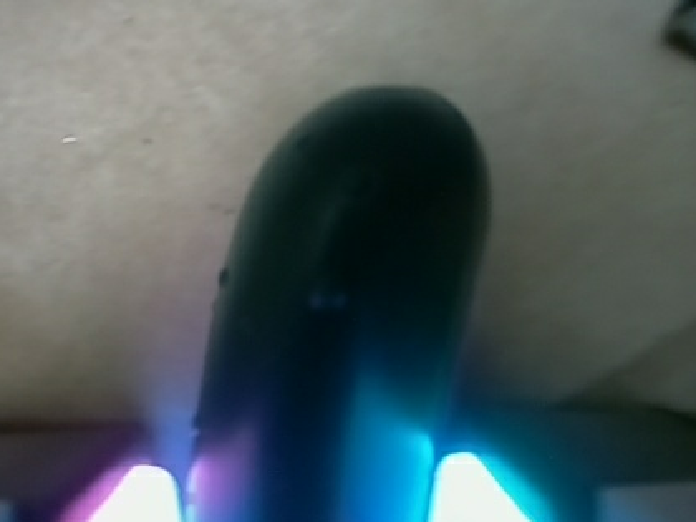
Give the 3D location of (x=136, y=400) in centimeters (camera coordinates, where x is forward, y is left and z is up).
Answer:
(6.0, 2.4, -1.6)

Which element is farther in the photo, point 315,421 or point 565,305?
point 565,305

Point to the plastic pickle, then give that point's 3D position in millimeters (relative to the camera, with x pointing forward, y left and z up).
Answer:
(342,317), at (40, 0, -4)

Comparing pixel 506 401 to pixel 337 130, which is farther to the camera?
pixel 506 401

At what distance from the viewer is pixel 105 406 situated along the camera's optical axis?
2.33 inches

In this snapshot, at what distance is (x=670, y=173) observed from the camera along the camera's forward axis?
61 mm

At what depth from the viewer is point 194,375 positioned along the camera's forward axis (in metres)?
0.060

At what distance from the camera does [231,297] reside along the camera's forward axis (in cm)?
4.3

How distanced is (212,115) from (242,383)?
0.029 m

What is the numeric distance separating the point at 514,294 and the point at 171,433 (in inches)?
1.65

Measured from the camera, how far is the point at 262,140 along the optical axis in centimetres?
5.7

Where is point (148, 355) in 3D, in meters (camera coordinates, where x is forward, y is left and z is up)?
(0.059, 0.022, -0.011)

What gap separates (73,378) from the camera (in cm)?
5.8

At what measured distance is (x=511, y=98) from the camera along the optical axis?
0.058 meters

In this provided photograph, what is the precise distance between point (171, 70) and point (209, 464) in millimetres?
39

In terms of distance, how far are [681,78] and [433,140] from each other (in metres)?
0.035

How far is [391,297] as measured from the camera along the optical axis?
0.041 m
